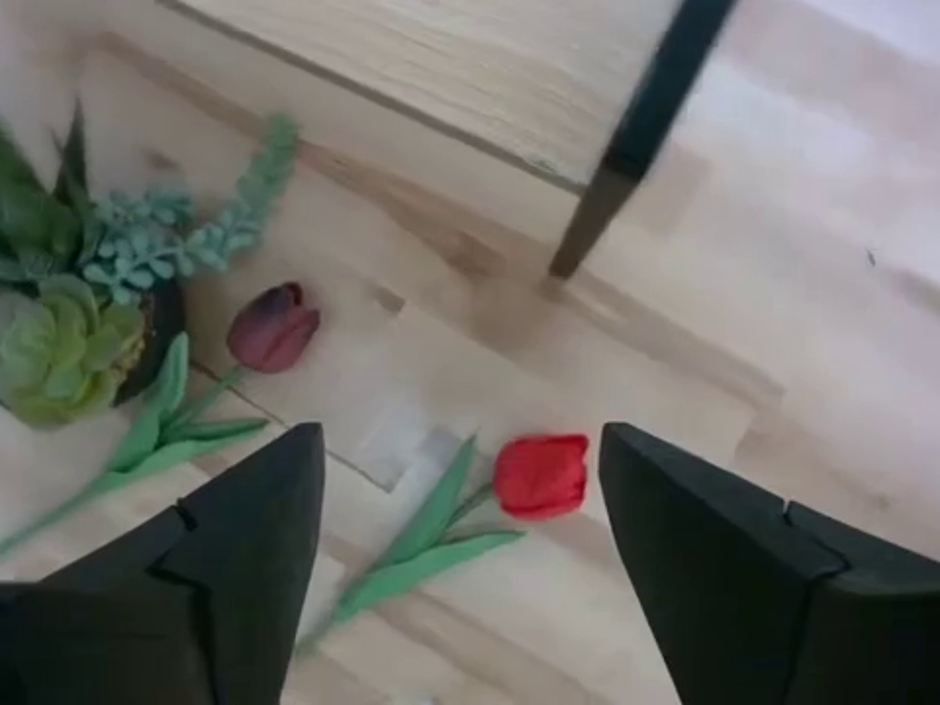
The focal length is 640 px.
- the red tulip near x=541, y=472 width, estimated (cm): 4.5
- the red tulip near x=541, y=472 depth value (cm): 30.2
